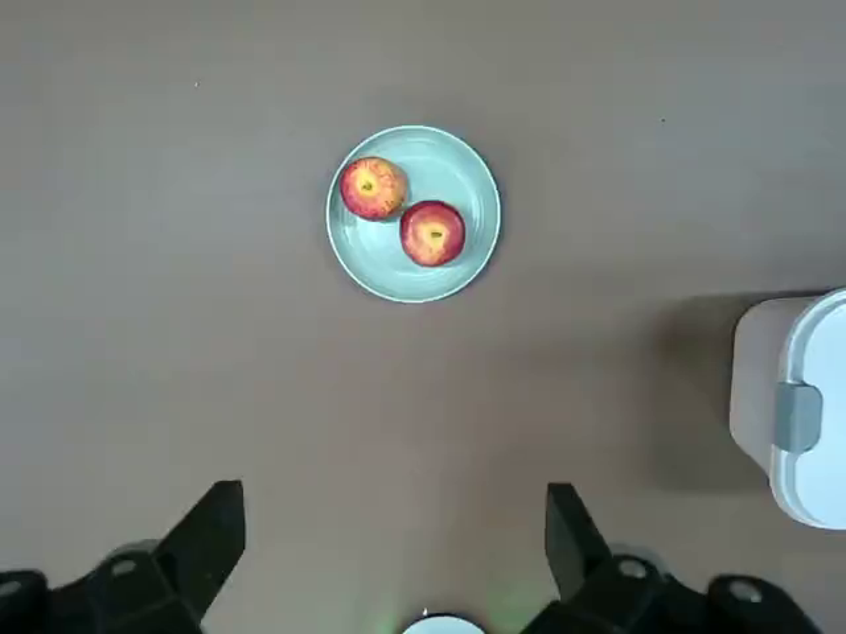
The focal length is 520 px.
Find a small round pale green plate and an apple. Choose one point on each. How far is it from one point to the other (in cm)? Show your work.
Small round pale green plate: at (444, 171), depth: about 58.8 cm
Apple: at (430, 225), depth: about 54.7 cm
Gap in the image plane: about 7.2 cm
Depth gap = 58.8 - 54.7 = 4.1 cm
Distance = sqrt(gap in the image plane^2 + depth gap^2) = sqrt(7.2^2 + 4.1^2) = 8.3 cm
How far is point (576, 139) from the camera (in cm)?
58.3
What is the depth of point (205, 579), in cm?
11.6
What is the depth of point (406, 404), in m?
0.650
